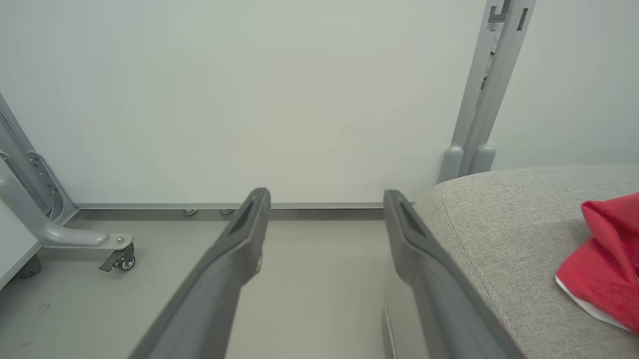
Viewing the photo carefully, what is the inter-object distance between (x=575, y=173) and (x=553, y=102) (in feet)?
1.001

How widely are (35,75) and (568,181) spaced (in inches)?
35.31

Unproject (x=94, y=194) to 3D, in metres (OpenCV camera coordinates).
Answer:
(-0.575, 0.039, 0.710)

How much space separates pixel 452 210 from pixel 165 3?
0.545 meters

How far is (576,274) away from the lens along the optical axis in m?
0.208

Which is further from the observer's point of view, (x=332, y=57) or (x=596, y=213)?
(x=332, y=57)

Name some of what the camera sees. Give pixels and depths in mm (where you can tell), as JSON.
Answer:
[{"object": "clothing", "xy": [636, 262]}, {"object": "seat", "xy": [526, 239], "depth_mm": 258}]

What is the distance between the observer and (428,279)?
0.238 ft

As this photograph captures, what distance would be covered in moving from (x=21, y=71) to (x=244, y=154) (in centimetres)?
46.6

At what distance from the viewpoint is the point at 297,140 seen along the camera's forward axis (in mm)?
612

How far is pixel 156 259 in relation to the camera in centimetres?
68.2

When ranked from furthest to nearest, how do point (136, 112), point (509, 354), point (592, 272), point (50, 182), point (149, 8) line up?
point (50, 182) > point (136, 112) > point (149, 8) > point (592, 272) > point (509, 354)

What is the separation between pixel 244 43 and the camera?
50.0 centimetres

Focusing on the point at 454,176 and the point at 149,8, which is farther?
the point at 454,176

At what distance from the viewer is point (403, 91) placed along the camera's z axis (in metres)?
0.547

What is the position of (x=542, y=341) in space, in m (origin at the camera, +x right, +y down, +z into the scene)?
(0.156, 0.114, 0.197)

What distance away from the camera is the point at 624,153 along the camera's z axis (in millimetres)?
609

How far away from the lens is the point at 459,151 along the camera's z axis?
23.77 inches
